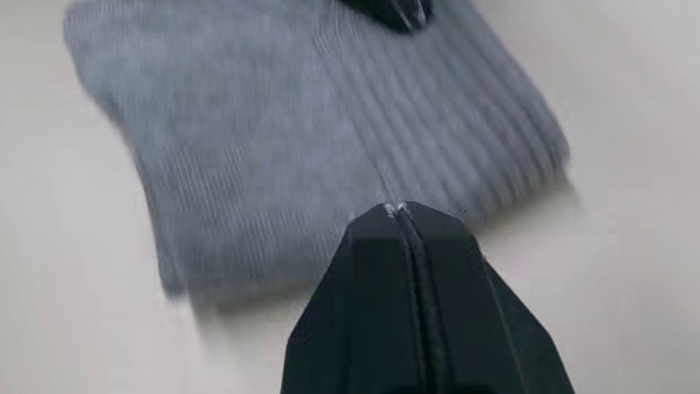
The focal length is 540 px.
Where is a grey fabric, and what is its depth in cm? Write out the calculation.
Position in the image: (273, 113)
Edge pixels: (131, 150), (475, 11)
Size in pixels = √((475 − 131)² + (150 − 11)²) = 371 px
True size ≈ 9.5 cm
Distance from the camera = focal length × true size / size in pixels = 540 × 9.5 / 371 = 13.8 cm
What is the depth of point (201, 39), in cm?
14.7
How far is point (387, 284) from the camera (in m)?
0.07
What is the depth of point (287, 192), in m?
0.12
